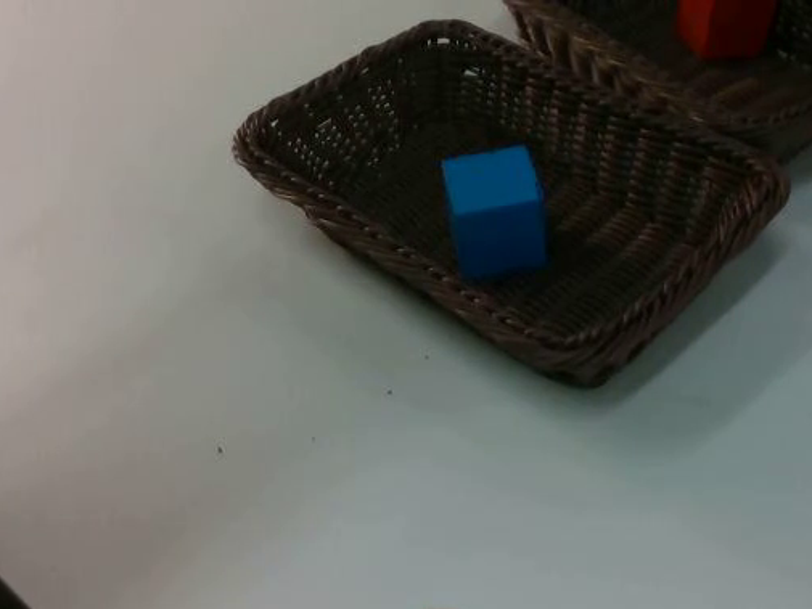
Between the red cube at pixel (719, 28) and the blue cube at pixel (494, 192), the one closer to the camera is the blue cube.
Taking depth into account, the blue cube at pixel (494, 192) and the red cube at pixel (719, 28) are 25.1 cm apart.
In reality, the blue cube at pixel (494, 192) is 5.0 cm wide.
